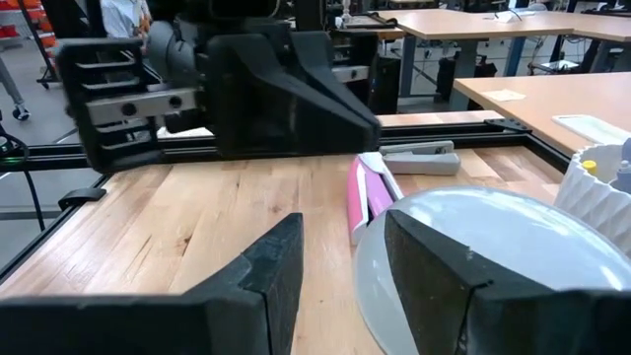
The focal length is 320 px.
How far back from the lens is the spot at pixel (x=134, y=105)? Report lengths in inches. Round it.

5

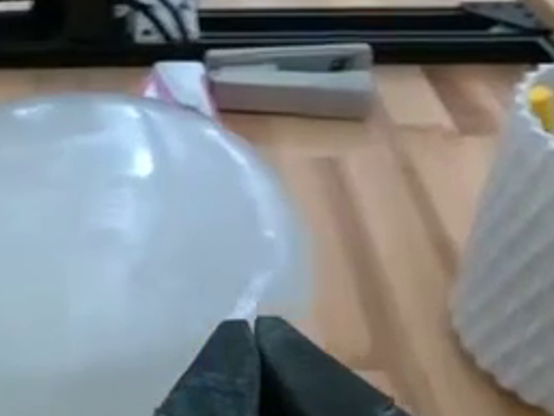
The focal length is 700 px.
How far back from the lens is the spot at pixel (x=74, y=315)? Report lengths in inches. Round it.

4

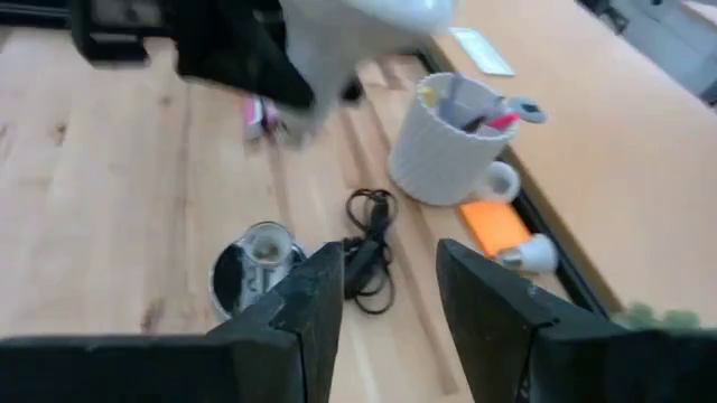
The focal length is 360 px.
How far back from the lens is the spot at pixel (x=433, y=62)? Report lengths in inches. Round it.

27

